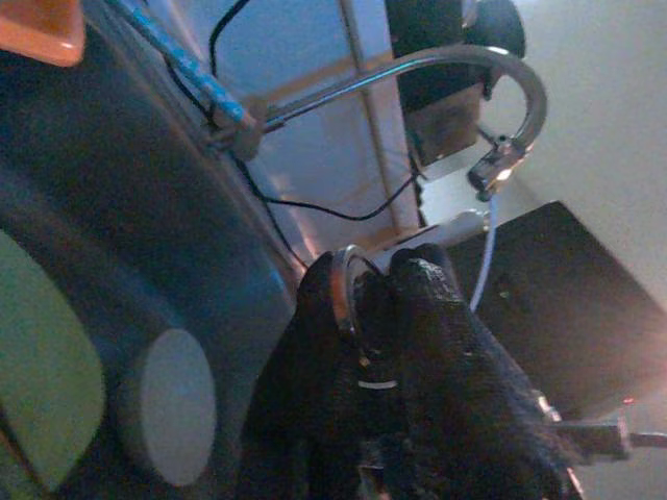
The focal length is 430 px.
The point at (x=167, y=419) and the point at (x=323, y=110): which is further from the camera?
The point at (x=323, y=110).
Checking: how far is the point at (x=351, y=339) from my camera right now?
7.2 cm.
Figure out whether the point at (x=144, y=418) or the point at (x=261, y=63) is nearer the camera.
The point at (x=144, y=418).
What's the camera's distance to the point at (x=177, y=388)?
46.3 cm.
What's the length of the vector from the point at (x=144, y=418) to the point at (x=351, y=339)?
39.8 cm.
